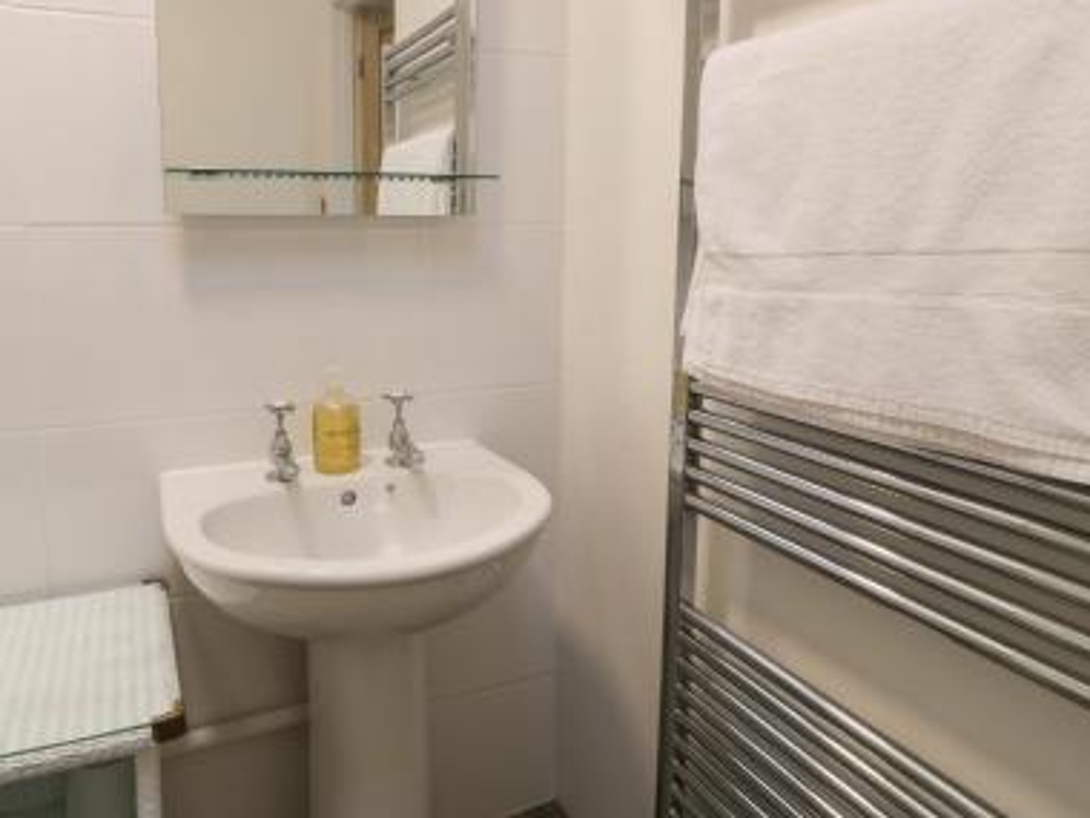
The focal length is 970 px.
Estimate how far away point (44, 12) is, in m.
1.312
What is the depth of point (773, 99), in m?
1.115
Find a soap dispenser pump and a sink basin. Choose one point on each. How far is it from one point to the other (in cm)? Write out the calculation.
Soap dispenser pump: at (337, 429), depth: about 146.5 cm
Sink basin: at (354, 541), depth: about 147.7 cm
Difference in the image plane: about 17.3 cm
Depth difference = 147.7 - 146.5 = 1.2 cm
Total distance = sqrt(difference in the image plane^2 + depth difference^2) = sqrt(17.3^2 + 1.2^2) = 17.3 cm
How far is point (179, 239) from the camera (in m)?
1.416
